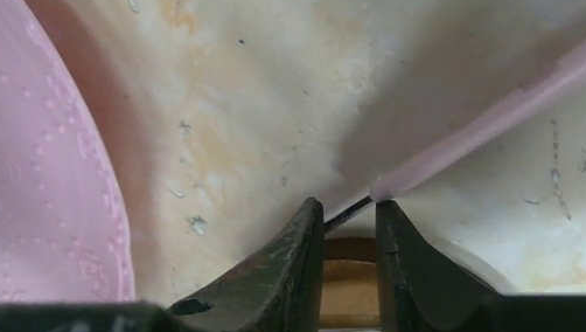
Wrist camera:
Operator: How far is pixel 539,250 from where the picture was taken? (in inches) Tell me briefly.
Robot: About 5.7 inches.
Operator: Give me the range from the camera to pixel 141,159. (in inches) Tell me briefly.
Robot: Estimated at 7.6 inches.
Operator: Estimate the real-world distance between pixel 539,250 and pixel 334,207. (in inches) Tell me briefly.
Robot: Around 2.6 inches.
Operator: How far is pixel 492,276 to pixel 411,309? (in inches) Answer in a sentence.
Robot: I get 3.8 inches.
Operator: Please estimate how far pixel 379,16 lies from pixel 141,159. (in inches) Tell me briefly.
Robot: About 4.2 inches apart.
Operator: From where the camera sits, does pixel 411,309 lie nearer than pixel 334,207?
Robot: yes
